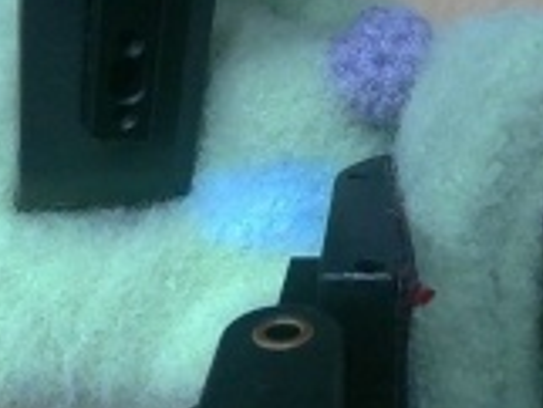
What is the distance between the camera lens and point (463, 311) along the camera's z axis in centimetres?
8.3

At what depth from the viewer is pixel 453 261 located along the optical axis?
8.4cm

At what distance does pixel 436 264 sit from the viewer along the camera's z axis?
0.277 ft

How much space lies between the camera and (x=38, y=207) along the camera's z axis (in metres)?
0.115

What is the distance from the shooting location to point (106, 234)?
0.104 meters

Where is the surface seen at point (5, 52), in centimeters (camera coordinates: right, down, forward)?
(-4.5, -2.6, 13.4)

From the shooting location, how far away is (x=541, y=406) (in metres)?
0.082

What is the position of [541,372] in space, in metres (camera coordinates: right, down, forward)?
(0.031, 0.020, 0.082)

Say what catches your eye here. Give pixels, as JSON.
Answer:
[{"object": "sock", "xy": [183, 247]}]

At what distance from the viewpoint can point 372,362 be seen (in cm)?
7.2

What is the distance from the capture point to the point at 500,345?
0.272 ft
